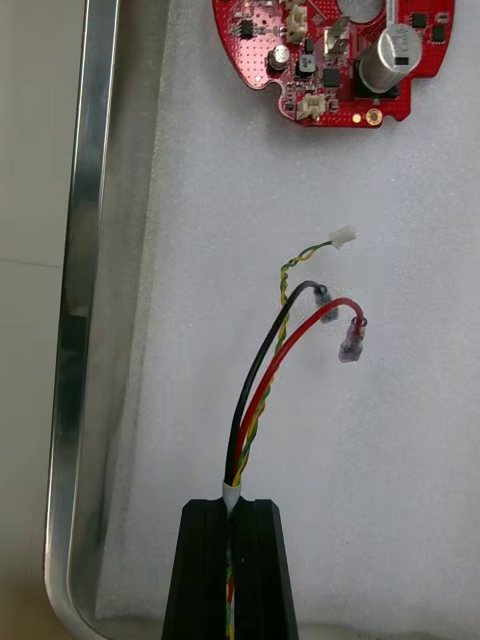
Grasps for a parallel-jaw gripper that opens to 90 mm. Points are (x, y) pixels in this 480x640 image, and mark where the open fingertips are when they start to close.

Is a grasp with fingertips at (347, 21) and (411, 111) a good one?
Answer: Yes

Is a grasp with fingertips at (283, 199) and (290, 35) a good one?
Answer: No

